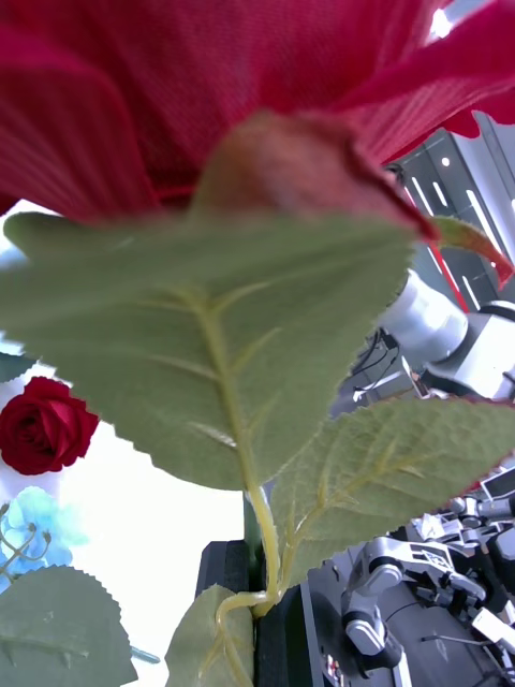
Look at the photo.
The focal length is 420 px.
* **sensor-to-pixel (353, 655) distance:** 194 cm
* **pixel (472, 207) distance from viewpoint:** 469 cm
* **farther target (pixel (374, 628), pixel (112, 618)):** pixel (374, 628)
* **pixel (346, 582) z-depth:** 222 cm
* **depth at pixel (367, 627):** 185 cm
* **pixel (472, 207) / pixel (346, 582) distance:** 421 cm
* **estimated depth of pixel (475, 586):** 150 cm
